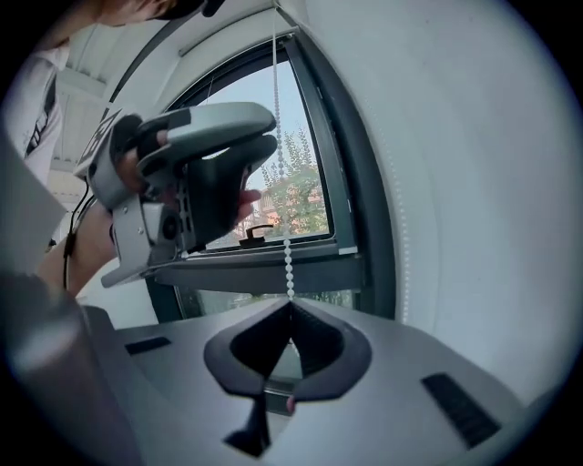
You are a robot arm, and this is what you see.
Is it the case that the spot at pixel [219, 285] is closer to the camera than the spot at pixel [383, 118]?
Answer: Nope
Is it the case that the spot at pixel [286, 286] is closer to the camera than the spot at pixel [184, 287]?
Answer: Yep
Is it the case that the spot at pixel [383, 277] is closer to the camera than the spot at pixel [363, 225]?
Answer: Yep
I'd like to know the distance between the spot at pixel [383, 277] and the spot at pixel [184, 287].
Answer: ~52.7 centimeters
I want to know how far the spot at pixel [286, 286] is from the spot at pixel [207, 193].
Answer: ~22.5 centimeters
Compute the depth of the spot at pixel [207, 193] in camera coordinates.
Answer: ~12.1 centimeters
From the spot at pixel [219, 285], how far is the spot at pixel [383, 118]?
Answer: ~45.2 centimeters
